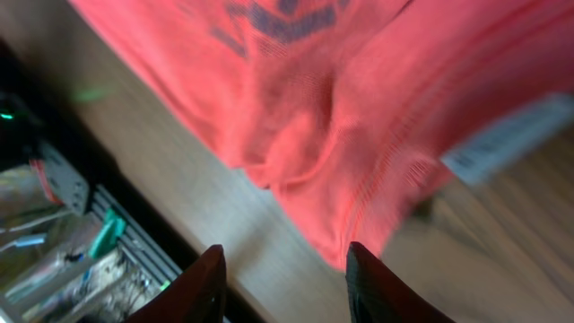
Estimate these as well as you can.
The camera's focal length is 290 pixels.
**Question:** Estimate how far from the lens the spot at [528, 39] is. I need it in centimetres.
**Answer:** I'd say 10.8 cm.

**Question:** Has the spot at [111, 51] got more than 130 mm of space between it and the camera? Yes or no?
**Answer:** yes

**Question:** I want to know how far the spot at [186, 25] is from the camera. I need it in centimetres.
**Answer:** 17.9 cm, roughly.

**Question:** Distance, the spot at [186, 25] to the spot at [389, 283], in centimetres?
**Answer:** Just about 17.9 cm.

